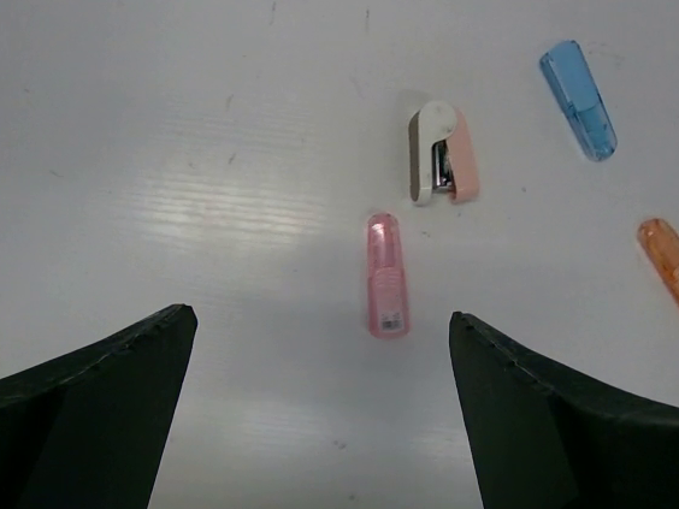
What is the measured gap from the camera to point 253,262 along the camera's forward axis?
0.322 meters

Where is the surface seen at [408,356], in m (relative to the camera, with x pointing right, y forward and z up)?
(0.049, 0.331, -0.072)

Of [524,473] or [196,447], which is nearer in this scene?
[524,473]

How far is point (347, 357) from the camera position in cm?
32.8

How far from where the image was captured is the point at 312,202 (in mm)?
324

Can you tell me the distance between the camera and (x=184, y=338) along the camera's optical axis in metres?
0.145

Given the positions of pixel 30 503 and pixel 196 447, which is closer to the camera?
pixel 30 503

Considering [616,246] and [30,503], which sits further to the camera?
[616,246]

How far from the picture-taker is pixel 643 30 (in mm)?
340

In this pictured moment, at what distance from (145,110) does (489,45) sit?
24.0 cm

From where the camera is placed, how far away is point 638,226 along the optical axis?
1.120ft

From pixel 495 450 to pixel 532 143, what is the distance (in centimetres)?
28.0

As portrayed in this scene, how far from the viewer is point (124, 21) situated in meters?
0.313

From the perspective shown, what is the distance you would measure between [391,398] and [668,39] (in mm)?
326

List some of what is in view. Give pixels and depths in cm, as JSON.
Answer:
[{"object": "small white-and-pink stapler", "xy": [443, 154], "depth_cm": 31.0}]

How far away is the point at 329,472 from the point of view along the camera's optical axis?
0.328 metres

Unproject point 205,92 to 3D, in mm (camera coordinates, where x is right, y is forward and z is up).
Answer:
(-90, 318, 109)

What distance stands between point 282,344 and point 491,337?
227 mm
